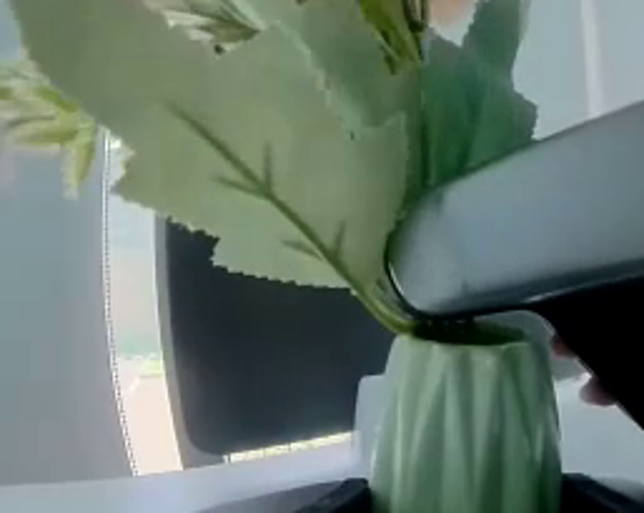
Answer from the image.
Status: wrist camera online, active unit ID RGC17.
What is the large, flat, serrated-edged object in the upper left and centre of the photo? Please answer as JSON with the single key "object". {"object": "leaf"}
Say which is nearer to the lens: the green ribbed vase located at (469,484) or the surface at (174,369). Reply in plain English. Pretty sure it's the green ribbed vase located at (469,484).
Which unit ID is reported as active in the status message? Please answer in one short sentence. The active unit ID is RGC17.
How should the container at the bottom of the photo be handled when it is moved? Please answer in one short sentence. It should be gripped gently and kept upright so that it does not tip over or break.
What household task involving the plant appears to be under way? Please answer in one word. Watering
